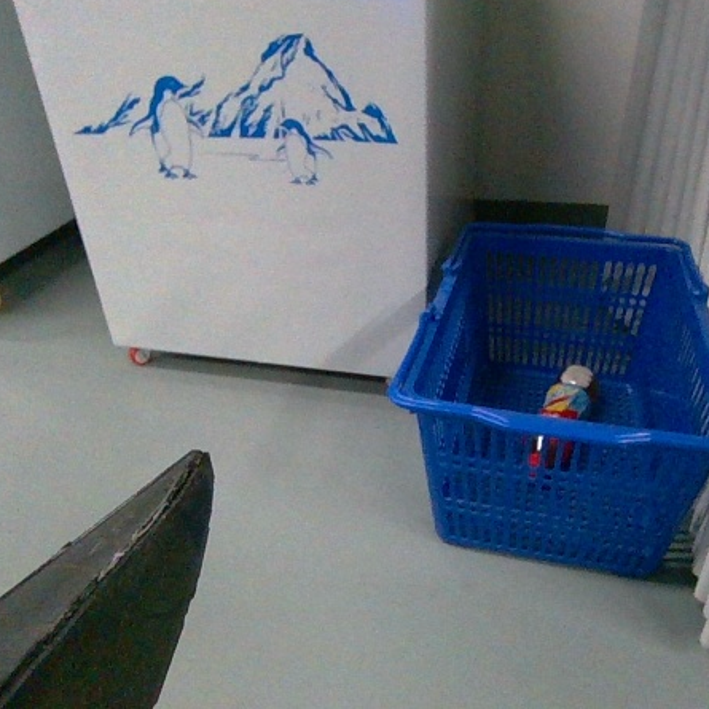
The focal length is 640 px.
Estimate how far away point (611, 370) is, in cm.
99.5
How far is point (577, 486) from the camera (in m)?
0.649
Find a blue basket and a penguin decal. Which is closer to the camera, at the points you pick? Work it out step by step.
Blue basket: pixel (536, 301), depth ~ 96.3 cm
Penguin decal: pixel (171, 126), depth ~ 77.9 cm
Comparison: 77.9 < 96.3
Answer: penguin decal
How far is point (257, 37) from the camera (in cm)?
70.3
